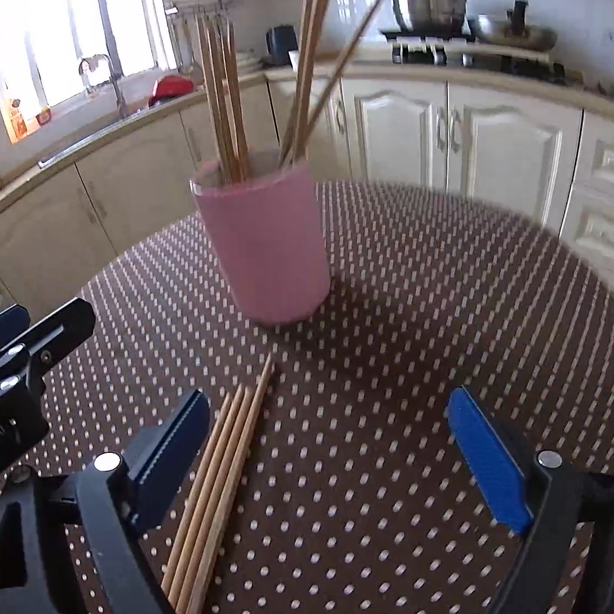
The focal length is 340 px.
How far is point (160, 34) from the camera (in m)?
1.238
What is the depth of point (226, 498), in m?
0.154
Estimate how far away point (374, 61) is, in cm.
101.7
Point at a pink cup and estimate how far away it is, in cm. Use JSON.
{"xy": [263, 222], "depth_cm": 19.7}
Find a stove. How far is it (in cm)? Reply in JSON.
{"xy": [430, 49], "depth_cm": 92.7}
